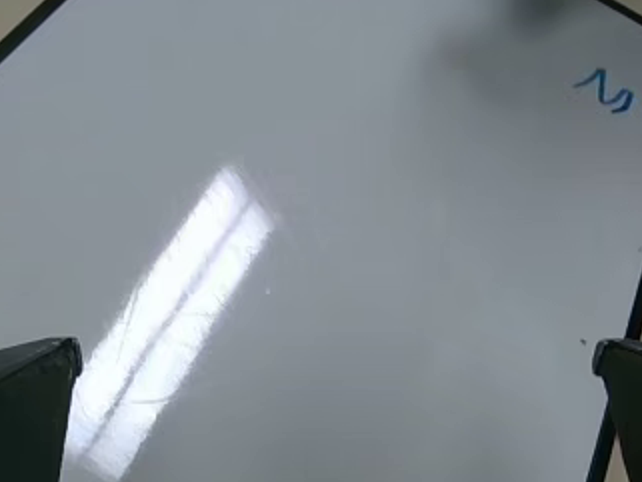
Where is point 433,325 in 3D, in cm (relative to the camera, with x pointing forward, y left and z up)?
(21.7, -3.0, -2.3)

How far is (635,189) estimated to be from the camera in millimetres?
275

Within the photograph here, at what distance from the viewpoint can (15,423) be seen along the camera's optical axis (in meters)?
0.077

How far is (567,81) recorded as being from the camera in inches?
11.39

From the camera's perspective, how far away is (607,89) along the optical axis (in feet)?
0.966

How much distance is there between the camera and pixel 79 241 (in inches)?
7.65

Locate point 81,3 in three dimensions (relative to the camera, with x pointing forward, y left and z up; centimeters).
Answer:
(22.8, 6.9, 6.8)

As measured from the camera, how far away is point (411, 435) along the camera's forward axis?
0.645 feet

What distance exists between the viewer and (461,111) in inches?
10.41

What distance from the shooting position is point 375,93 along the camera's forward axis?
0.838 ft

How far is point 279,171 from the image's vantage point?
8.96 inches
